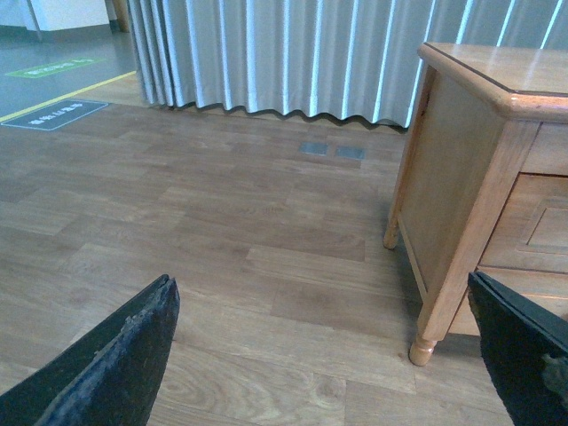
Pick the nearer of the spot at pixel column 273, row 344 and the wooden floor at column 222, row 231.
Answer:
spot at pixel column 273, row 344
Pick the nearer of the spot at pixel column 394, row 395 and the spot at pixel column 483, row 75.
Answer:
spot at pixel column 483, row 75
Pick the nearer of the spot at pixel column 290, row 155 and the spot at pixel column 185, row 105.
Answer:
spot at pixel column 290, row 155
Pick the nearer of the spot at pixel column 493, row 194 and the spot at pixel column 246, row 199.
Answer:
spot at pixel column 493, row 194
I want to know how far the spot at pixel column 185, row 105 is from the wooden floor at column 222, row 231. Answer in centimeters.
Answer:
132.4
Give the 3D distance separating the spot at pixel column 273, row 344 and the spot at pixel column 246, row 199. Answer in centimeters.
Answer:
60.1
